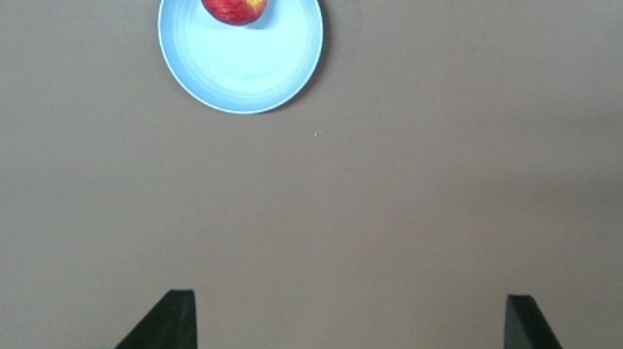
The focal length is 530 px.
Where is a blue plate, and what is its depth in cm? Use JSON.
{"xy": [267, 60], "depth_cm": 63.8}
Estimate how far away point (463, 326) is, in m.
0.684
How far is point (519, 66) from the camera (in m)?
0.628
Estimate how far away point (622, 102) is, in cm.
62.8
